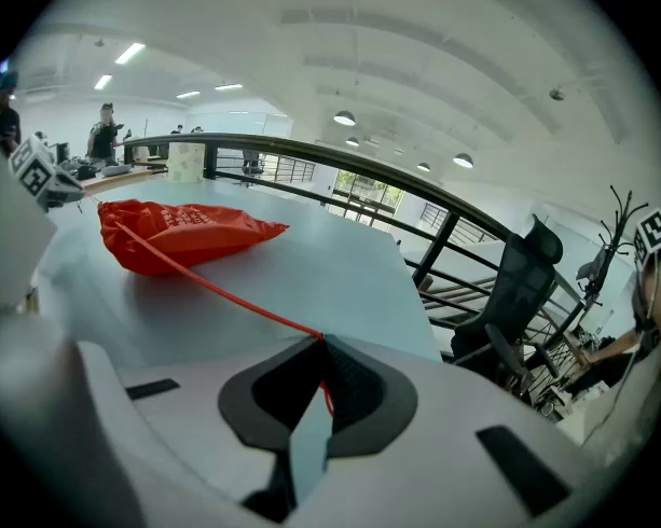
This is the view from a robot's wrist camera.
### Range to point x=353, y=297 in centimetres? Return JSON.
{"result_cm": 26.4}

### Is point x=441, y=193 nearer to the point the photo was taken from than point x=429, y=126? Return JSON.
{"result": true}

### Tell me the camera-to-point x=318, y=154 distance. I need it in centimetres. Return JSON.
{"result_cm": 62.6}

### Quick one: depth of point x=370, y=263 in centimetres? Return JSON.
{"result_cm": 38.1}

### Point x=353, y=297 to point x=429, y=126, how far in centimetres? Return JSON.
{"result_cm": 556.3}

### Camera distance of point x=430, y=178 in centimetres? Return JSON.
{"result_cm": 503.7}

